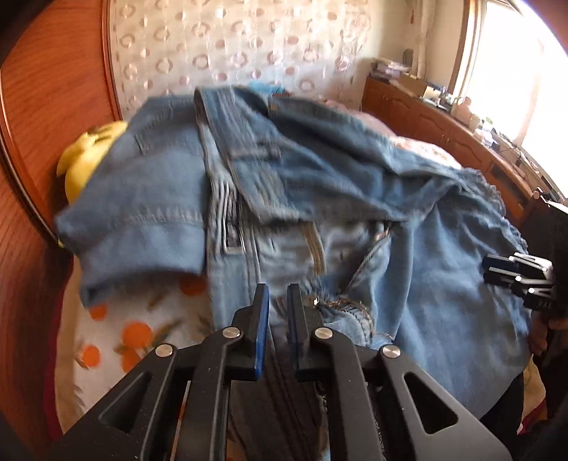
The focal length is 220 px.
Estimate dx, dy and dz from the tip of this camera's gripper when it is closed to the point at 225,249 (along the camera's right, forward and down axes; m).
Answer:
(-0.040, 0.033, -0.027)

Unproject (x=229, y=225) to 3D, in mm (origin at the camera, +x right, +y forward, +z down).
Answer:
(-39, 173, -11)

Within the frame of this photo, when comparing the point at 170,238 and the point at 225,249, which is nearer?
the point at 170,238

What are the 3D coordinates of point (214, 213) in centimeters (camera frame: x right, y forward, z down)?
(-5.1, 16.9, -2.1)

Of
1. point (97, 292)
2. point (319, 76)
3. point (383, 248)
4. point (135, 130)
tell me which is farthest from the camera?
point (319, 76)

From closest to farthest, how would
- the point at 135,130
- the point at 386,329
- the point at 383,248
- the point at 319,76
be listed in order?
the point at 386,329, the point at 383,248, the point at 135,130, the point at 319,76

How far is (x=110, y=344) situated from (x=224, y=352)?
0.130 m

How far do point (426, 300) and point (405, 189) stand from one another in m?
0.150

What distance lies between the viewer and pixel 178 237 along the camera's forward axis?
14.2cm

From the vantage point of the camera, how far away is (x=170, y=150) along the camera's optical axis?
17.5cm

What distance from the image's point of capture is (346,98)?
1795mm

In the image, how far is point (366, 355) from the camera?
0.068m

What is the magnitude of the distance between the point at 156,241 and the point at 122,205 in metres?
0.046

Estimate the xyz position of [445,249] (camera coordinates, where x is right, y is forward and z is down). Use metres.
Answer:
(0.183, 0.189, 0.011)

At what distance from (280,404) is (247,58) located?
2085 mm

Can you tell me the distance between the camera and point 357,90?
1.745 metres

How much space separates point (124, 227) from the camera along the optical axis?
0.126 m

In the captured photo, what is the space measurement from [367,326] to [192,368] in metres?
0.111

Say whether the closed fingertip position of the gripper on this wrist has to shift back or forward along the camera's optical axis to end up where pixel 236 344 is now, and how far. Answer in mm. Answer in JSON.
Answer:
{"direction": "back", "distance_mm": 57}

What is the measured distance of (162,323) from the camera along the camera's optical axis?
138mm

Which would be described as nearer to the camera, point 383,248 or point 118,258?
point 118,258

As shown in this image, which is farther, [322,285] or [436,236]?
[436,236]

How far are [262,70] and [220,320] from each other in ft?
6.727

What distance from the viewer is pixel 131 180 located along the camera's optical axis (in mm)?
145

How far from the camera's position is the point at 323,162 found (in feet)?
0.768

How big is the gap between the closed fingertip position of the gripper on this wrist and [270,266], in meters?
0.042

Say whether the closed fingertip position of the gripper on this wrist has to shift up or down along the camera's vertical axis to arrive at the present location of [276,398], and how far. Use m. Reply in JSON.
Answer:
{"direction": "down", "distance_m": 0.064}
